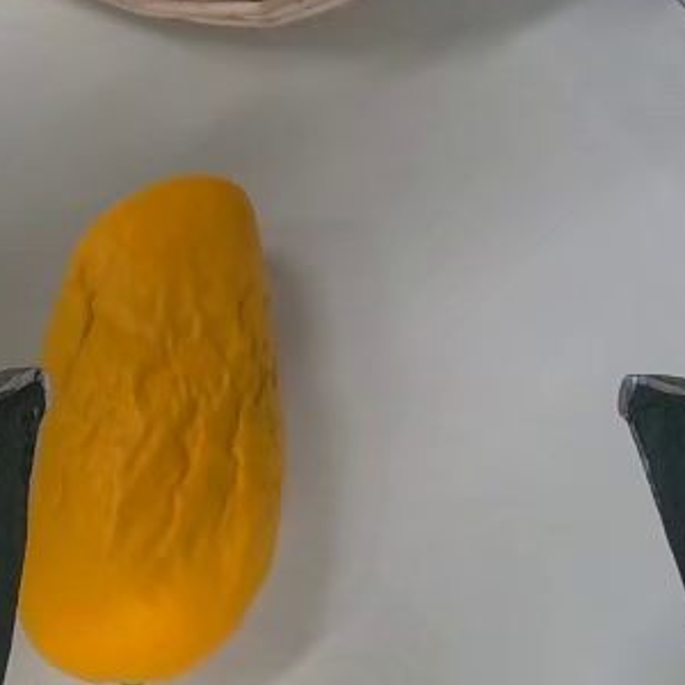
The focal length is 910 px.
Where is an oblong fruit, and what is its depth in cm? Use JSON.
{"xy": [160, 462], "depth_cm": 17.2}
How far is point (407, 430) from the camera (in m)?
0.235
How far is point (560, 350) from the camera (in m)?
0.253
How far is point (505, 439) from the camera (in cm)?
23.8
